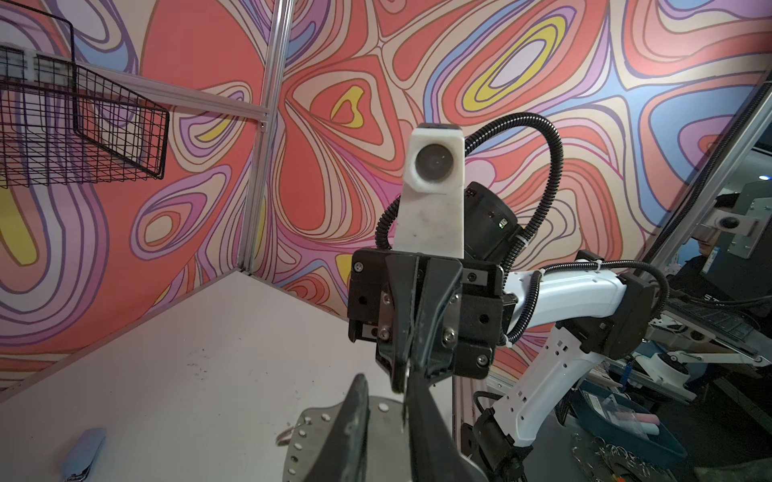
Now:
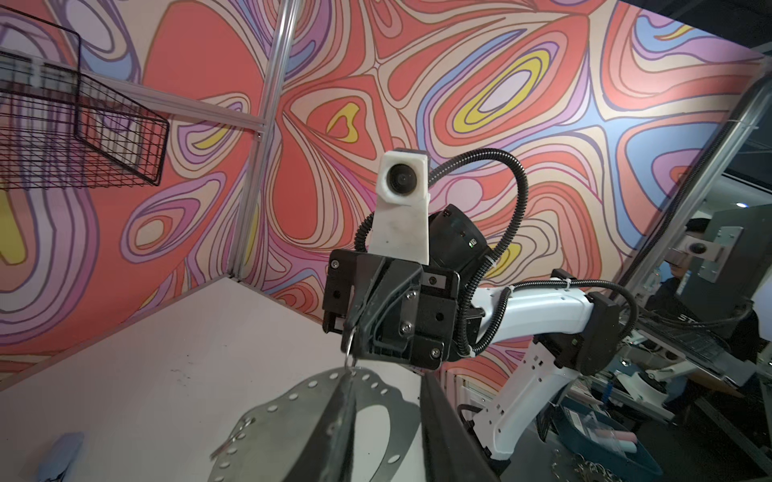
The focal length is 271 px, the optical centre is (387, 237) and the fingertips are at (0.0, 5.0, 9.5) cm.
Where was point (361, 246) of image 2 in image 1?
[384, 241]
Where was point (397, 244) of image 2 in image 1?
[427, 237]
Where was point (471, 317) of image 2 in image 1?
[504, 304]
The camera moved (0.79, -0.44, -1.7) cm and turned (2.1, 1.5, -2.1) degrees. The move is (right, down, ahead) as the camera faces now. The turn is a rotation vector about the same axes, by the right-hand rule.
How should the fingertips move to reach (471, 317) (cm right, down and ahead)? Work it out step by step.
Same point in image 1: (504, 304)
Lens distortion: small, but non-square pixels can throw off triangulation
Estimated depth ≈ 30.8 cm
Right of the camera ≈ 9.5 cm
Down from the camera ≈ 8.5 cm
Offset = (right, down, depth) − fingertips = (9.5, 8.5, 30.8) − (0.0, 5.0, 9.5) = (9.5, 3.5, 21.3) cm
Would the fingertips close on that exact spot? no
